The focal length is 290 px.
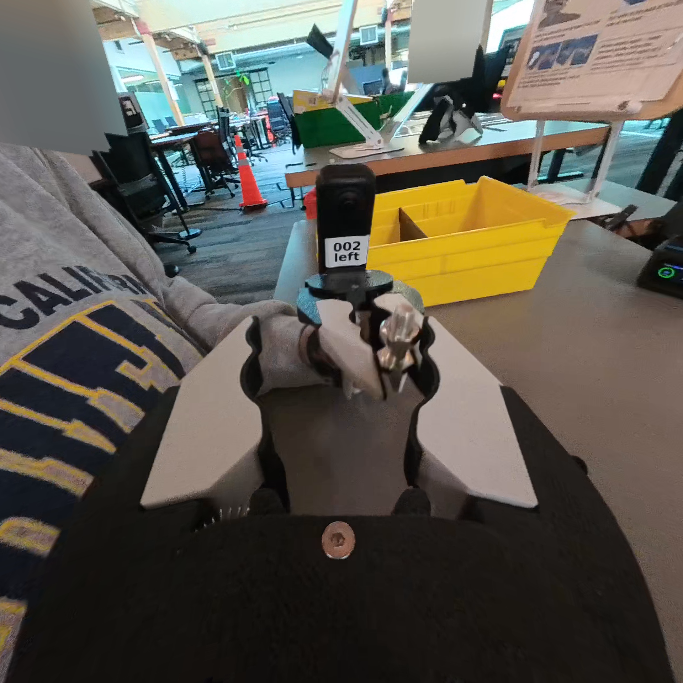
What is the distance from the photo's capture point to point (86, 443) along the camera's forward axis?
14.8cm

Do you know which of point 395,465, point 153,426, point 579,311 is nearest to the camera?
point 153,426

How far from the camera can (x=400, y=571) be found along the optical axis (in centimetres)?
4.6

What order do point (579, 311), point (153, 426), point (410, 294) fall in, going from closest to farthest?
1. point (153, 426)
2. point (410, 294)
3. point (579, 311)

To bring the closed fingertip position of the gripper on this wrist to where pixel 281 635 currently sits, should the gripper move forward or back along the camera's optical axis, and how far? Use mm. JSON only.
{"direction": "back", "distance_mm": 113}

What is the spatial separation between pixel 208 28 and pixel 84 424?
7.363 m

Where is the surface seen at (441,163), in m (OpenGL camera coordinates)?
(0.234, 0.417, -0.673)

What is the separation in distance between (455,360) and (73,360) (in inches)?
7.86

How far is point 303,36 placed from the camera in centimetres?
493.7

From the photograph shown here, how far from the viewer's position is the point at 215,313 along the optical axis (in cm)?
32.7

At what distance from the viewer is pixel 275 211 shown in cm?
326.3

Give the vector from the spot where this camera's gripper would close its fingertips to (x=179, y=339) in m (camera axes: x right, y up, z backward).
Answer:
(-0.141, -0.012, -0.095)

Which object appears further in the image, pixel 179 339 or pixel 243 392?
pixel 179 339

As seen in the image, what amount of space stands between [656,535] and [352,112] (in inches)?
35.25

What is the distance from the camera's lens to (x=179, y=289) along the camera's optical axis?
34.3 cm

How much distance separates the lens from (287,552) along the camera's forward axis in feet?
0.159

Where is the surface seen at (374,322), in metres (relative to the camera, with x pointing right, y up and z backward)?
(0.024, 0.013, -0.203)

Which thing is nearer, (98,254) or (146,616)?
(146,616)

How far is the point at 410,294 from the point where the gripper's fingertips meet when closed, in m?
0.084

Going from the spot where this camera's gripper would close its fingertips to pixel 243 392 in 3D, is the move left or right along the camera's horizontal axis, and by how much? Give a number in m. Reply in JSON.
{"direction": "left", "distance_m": 0.029}

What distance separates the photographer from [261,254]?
7.740ft

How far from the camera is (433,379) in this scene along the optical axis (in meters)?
0.094

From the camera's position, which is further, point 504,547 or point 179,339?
point 179,339

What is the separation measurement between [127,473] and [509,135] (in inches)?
38.40

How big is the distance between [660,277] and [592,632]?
18.87 inches

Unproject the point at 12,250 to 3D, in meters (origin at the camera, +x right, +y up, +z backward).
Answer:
(-0.186, 0.051, -0.162)

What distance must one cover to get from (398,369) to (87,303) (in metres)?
0.202
